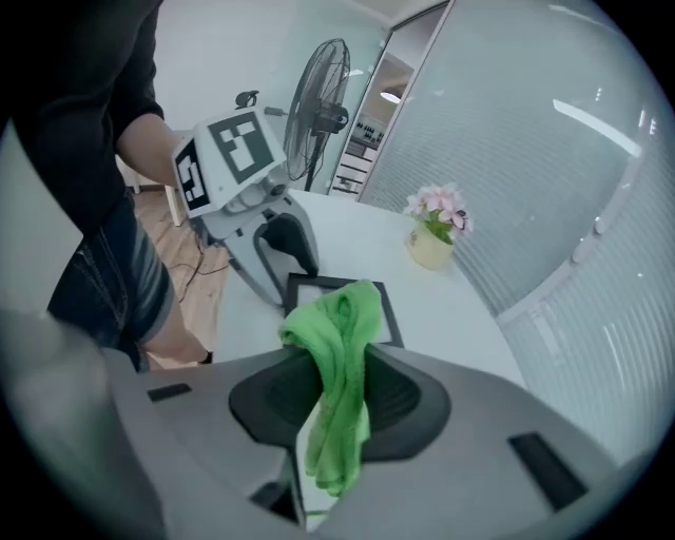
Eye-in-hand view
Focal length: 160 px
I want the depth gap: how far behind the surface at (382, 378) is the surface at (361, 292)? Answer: 1.4 inches
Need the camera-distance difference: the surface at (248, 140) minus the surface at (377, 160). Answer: -33.8 inches
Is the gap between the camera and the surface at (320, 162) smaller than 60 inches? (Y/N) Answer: Y
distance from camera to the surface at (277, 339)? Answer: 6.1 inches
